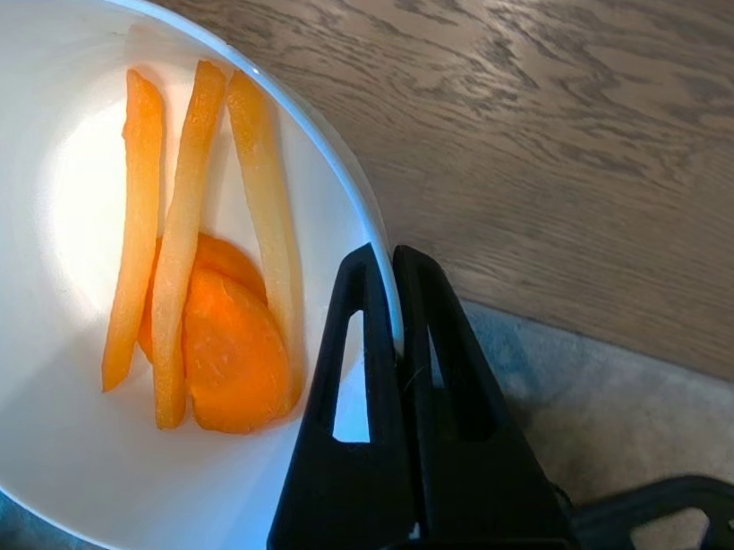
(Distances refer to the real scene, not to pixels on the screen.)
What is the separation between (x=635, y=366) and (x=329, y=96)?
1.721 feet

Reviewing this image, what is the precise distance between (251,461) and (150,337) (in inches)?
1.68

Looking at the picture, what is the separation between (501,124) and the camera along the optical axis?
2.266 feet

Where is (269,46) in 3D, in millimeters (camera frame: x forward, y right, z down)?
(688, -116, -273)

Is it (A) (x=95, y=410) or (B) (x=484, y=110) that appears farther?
(B) (x=484, y=110)

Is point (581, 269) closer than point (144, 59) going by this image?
No

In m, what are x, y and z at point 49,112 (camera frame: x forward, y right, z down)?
(0.137, -0.077, -0.040)

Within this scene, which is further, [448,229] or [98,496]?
[448,229]

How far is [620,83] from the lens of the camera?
0.67 metres

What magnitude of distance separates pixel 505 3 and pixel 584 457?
1.979 feet

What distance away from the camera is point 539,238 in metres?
0.73

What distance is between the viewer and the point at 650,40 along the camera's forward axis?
650 millimetres

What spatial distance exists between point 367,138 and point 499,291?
0.26 metres

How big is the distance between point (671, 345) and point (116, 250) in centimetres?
76.1

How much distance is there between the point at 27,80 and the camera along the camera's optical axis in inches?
4.91

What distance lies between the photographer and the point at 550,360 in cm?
77.6

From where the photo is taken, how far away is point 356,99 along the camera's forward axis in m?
0.70

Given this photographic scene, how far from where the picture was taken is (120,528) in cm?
13.7

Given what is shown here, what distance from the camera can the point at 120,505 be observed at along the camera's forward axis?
5.56 inches

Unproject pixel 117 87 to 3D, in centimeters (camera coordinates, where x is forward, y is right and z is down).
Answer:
(14.0, -6.1, -4.6)

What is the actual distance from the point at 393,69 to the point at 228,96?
594mm
